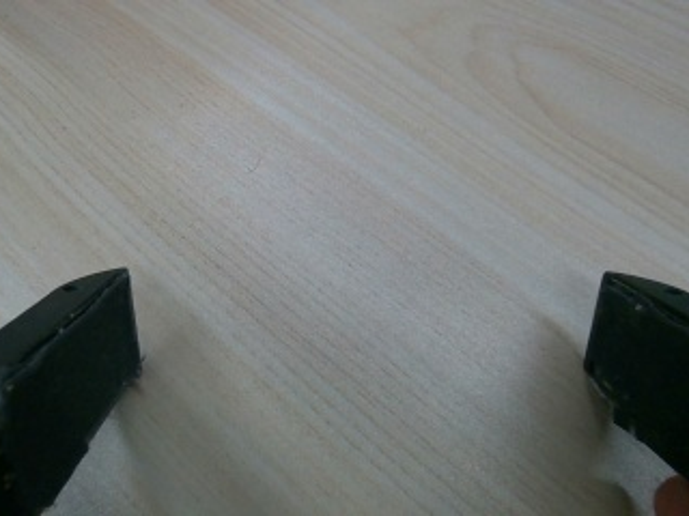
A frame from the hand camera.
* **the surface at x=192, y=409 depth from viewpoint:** 0.095m
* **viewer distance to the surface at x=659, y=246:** 0.119m
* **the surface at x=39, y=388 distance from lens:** 0.058m
